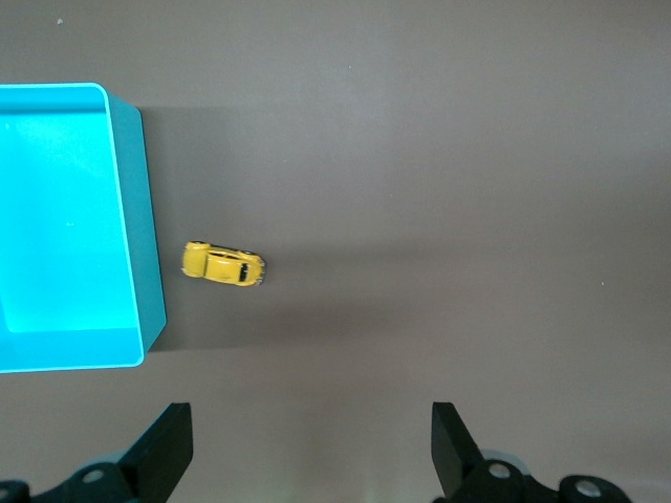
Query: would 30 centimeters of forward travel leave the gripper short of the yellow beetle car seen at (241, 267)
[a] No
[b] Yes
Result: [b]
Query: left or right to line up w/ the yellow beetle car seen at (241, 267)?
[a] left
[b] right
Result: [a]
